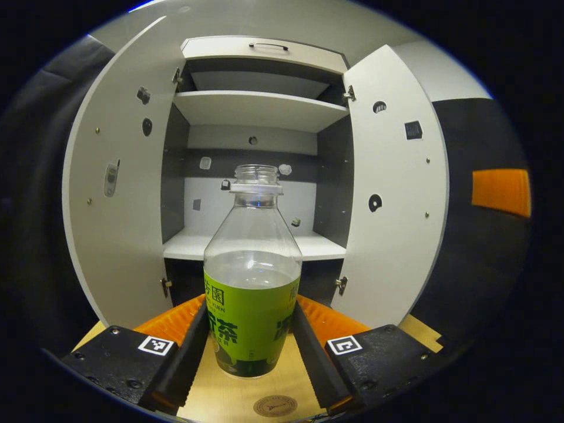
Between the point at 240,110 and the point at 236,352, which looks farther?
the point at 240,110

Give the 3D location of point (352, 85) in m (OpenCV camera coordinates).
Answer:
(0.219, -0.393, 0.385)

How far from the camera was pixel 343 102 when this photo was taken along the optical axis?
457 mm

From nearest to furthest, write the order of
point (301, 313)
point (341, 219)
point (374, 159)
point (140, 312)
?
point (301, 313) → point (140, 312) → point (374, 159) → point (341, 219)

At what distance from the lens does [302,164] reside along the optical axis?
2.241 feet

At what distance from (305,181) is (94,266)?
0.676 metres

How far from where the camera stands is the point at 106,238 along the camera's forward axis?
0.152 m

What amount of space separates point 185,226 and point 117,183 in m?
0.466

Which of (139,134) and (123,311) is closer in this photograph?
(123,311)

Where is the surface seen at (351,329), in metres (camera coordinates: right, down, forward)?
(0.044, 0.076, 0.084)

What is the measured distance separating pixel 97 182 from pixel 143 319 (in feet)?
0.902

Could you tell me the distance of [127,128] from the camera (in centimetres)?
17.3

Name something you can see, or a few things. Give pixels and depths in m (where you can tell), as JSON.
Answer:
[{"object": "round brown coaster", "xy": [275, 405]}, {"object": "white cabinet", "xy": [187, 244], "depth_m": 0.431}]

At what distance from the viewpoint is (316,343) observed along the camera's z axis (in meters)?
0.071

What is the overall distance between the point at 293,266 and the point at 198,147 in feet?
2.089

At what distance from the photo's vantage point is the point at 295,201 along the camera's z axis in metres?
0.697

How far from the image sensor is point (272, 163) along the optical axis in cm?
65.6

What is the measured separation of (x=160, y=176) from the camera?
1.061 ft
